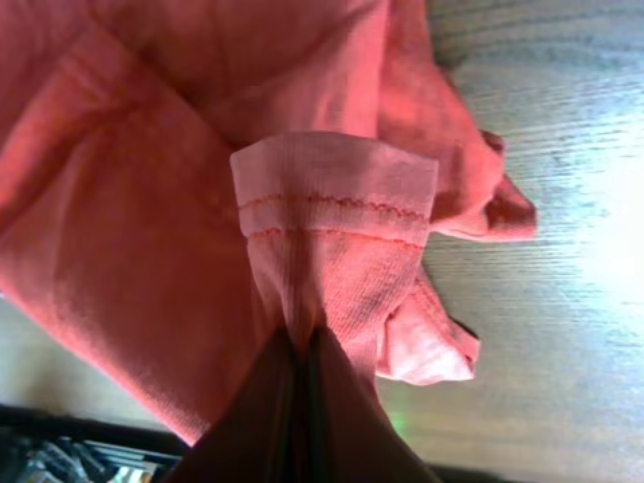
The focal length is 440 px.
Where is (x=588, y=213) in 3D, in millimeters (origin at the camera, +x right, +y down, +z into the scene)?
(109, -11, 182)

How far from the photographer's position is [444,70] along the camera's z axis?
6.25 inches

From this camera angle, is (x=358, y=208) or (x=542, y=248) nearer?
(x=358, y=208)

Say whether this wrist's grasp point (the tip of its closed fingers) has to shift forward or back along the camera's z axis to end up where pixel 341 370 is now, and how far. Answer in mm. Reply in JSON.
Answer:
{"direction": "back", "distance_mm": 18}

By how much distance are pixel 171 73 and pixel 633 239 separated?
208mm

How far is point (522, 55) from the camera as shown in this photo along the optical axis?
0.494 feet

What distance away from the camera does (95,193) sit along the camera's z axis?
205mm

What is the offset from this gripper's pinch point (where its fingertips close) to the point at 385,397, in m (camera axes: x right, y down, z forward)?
(0.049, 0.075, 0.213)

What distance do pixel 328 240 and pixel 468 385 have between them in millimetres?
217

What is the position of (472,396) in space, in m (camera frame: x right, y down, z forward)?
(0.096, 0.099, 0.281)

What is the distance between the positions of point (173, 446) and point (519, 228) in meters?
0.431

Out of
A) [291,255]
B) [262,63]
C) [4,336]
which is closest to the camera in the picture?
[291,255]

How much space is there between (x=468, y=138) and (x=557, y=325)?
0.401 ft

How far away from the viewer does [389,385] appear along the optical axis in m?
0.296

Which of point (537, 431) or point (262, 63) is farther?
point (537, 431)

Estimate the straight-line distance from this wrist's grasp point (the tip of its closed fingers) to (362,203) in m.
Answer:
0.046

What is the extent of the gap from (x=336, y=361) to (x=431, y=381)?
0.610 ft

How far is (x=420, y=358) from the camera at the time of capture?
23.5 cm

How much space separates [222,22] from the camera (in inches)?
6.55

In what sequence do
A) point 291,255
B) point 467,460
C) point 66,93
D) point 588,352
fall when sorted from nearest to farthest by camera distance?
point 291,255, point 66,93, point 588,352, point 467,460

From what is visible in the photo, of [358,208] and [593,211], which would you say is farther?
[593,211]

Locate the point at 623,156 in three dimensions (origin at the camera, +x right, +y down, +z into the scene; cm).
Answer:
(11.1, -3.1, 16.4)

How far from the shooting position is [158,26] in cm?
17.4

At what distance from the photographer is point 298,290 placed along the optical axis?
95mm

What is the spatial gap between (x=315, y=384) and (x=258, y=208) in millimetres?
44

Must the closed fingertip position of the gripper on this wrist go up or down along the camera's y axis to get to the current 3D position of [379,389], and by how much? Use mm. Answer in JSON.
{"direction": "down", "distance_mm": 67}

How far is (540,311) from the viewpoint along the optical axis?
22.3 centimetres
